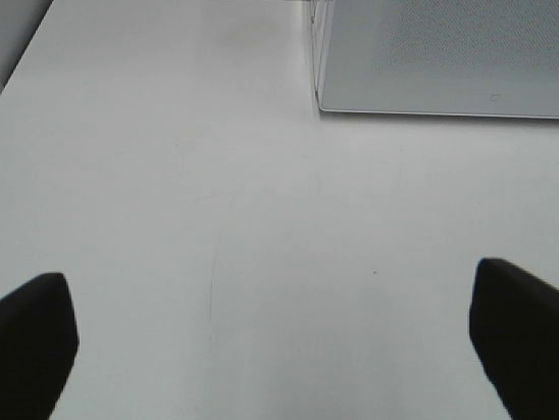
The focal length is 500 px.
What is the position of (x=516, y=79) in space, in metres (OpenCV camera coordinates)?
(0.230, -0.127, 0.491)

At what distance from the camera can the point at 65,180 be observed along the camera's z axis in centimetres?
46.6

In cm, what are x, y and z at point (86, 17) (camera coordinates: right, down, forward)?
(-24.3, -24.2, 63.1)

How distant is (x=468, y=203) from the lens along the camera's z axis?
0.475 meters

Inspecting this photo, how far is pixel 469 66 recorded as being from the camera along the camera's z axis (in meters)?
0.479

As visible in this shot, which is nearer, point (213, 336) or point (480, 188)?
point (213, 336)

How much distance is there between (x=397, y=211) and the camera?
18.34 inches

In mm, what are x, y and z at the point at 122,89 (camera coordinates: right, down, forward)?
(-172, -132, 550)

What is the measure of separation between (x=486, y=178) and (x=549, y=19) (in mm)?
149

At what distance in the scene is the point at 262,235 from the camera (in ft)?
1.445

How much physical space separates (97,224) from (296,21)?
380 millimetres

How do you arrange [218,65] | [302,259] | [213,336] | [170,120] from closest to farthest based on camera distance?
[213,336] → [302,259] → [170,120] → [218,65]

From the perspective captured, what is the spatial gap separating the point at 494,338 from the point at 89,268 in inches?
14.11

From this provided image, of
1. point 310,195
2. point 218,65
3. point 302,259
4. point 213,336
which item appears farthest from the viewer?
point 218,65

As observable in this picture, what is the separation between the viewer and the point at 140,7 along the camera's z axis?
65.3cm

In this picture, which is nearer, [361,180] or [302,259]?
[302,259]

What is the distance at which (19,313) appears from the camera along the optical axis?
0.316ft

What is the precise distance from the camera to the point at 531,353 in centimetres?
10.2

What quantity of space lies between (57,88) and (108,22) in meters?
0.133

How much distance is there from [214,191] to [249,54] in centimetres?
21.8

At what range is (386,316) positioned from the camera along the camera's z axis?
0.400 m

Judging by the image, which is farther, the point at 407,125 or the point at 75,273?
the point at 407,125

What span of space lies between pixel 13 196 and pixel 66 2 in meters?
0.327
